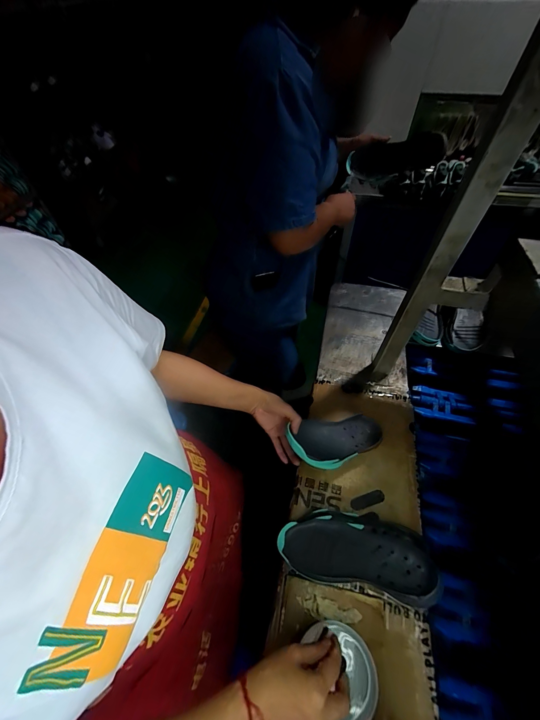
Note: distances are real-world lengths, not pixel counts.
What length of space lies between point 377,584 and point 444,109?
1898 millimetres

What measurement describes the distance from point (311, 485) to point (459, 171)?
1423 millimetres

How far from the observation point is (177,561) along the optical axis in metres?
0.28

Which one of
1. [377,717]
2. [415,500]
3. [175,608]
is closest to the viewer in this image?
[175,608]

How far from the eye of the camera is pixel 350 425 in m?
0.62

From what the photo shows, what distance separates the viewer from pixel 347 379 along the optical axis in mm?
749

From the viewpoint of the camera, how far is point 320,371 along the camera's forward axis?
0.77 metres

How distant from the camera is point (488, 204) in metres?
0.38

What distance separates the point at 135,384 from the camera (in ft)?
0.78

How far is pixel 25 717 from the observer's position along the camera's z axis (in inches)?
5.88

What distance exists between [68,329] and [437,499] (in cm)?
72.7

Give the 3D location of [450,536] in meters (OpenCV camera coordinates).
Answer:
(0.367, 0.358, 0.570)

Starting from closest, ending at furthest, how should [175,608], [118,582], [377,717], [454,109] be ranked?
[118,582]
[175,608]
[377,717]
[454,109]

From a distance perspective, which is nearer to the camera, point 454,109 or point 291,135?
point 291,135

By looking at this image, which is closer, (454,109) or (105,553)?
(105,553)

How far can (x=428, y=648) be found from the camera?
17.51 inches

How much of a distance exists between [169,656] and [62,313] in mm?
473

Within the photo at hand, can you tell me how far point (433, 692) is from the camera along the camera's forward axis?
1.373ft

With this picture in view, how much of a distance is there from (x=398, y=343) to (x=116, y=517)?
647 millimetres

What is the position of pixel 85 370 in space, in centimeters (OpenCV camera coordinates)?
(-13.5, 0.8, 20.4)

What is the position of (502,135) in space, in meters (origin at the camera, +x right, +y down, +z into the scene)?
(0.267, -0.258, 0.322)

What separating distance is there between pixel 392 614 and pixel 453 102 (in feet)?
6.40

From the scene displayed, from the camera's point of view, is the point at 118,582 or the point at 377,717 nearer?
the point at 118,582
